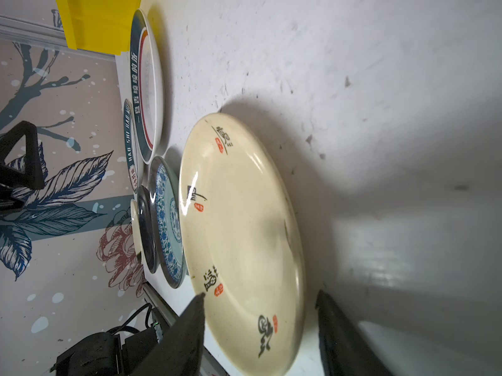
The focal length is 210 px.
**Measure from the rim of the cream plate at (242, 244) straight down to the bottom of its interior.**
1.4 cm

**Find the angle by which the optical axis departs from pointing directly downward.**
56°

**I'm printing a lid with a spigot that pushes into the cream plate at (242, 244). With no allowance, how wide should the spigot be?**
13.5 cm

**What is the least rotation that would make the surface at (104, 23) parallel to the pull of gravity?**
5°

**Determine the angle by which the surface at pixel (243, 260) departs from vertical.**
89°

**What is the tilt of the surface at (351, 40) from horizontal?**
0°

